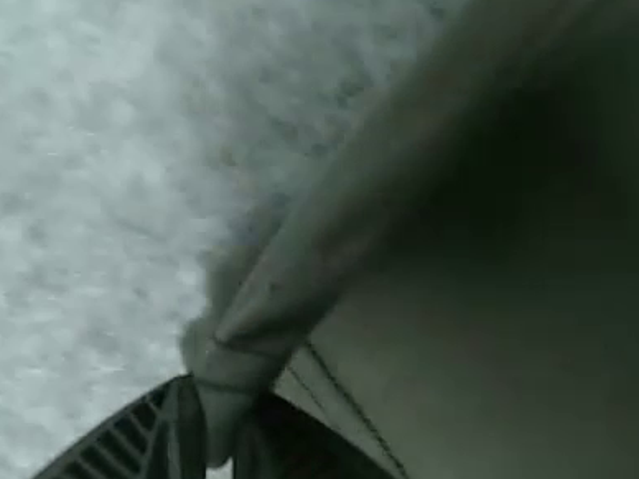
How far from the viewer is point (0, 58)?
0.623 ft

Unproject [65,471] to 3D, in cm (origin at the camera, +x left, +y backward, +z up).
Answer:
(3.6, -10.1, -3.3)

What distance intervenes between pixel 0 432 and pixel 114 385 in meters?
0.038

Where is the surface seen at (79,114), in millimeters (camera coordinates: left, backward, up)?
(60, -185, 32)

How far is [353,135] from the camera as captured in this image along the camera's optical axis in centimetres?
16.0

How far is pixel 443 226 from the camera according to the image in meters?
0.157

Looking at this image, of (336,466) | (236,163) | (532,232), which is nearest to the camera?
(336,466)

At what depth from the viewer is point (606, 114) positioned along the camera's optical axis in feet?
0.490

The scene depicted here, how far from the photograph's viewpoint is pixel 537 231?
155mm

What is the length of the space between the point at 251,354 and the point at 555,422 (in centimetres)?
6.9

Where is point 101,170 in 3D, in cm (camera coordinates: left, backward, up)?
(5.5, -18.4, 1.7)

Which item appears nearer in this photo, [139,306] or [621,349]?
[621,349]

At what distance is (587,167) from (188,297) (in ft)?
0.304

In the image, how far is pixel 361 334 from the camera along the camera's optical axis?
0.536 feet

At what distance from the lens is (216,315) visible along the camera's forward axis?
0.583ft

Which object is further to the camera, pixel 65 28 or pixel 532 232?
pixel 65 28

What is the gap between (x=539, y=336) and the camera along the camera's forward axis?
158 mm

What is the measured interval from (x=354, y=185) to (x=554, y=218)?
0.132 ft

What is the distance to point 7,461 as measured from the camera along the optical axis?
0.192 metres

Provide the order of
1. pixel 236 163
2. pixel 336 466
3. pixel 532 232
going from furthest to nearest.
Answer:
pixel 236 163, pixel 532 232, pixel 336 466

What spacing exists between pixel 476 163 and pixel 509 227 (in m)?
0.015

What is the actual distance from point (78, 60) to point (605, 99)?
0.399ft

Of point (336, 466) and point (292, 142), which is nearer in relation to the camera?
point (336, 466)
